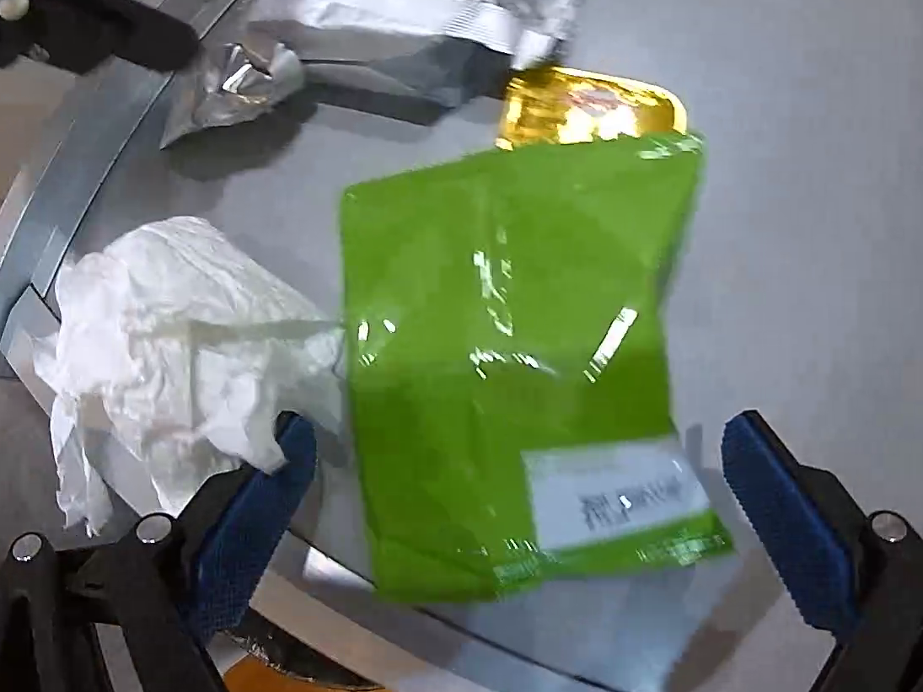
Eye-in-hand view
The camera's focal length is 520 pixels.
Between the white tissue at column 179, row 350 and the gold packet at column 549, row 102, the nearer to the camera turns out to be the white tissue.
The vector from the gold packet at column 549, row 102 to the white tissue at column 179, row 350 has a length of 10.5 centimeters.
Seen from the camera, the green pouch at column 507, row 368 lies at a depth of 11.1 centimeters.
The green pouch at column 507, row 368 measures 7.2 centimeters across.
